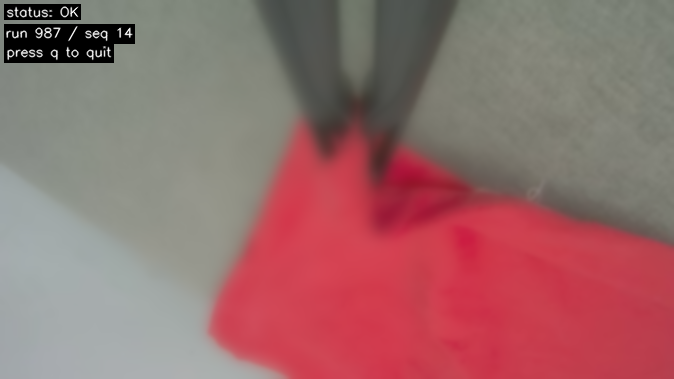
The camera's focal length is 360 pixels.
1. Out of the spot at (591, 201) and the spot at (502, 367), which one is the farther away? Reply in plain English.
the spot at (502, 367)
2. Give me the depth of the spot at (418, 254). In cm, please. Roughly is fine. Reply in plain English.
Depth: 17 centimetres.
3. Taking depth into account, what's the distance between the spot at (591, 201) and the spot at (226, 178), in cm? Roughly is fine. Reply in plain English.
Somewhere around 19 centimetres.
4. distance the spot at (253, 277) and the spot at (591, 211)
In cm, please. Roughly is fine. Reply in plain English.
I'd say 19 centimetres.
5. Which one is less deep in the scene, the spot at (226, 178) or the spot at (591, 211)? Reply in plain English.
Closer: the spot at (591, 211)
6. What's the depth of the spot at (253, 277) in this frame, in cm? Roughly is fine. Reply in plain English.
Estimated at 23 centimetres.
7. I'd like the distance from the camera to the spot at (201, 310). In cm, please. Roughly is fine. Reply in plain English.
43 centimetres, roughly.
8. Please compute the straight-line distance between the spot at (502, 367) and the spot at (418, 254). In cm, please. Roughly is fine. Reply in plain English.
That's roughly 10 centimetres.
